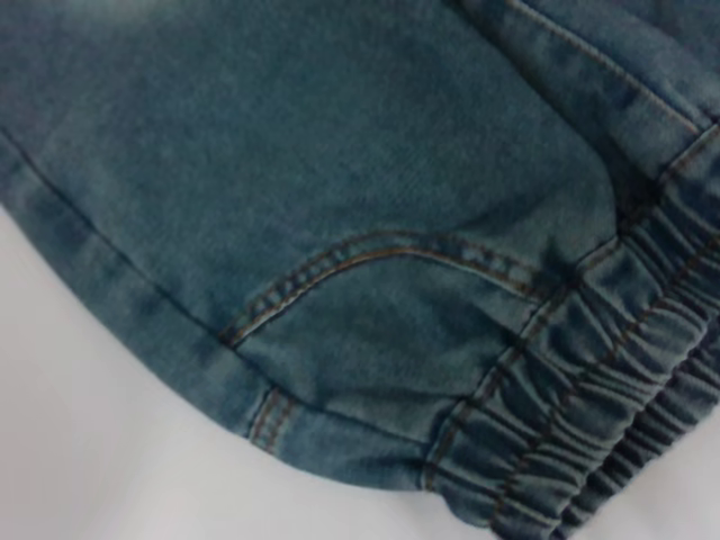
**Q: distance between the elastic waist located at (608,394) and the surface at (95,504)? Roughly is fine. Spell it out.**
twenty-four centimetres

**Q: distance between the surface at (682,453) and the surface at (455,197)? Roughly is fine. Spell it out.**
fifteen centimetres

**Q: distance between the surface at (656,298) and the surface at (62,176)? Roughly is fine. Spell it out.**
twenty-nine centimetres

**Q: distance between the surface at (172,75) and the surface at (110,411)? Roughly is fine. Spell it out.**
seventeen centimetres

**The elastic waist located at (608,394) — depth? Roughly is fine. Spell it out.**
twenty-nine centimetres

**Estimate depth: the surface at (656,298). Roughly is fine. Spell it out.**
twenty-nine centimetres

**Depth reading at the surface at (110,411)? Roughly is fine. Spell it out.**
thirty-three centimetres

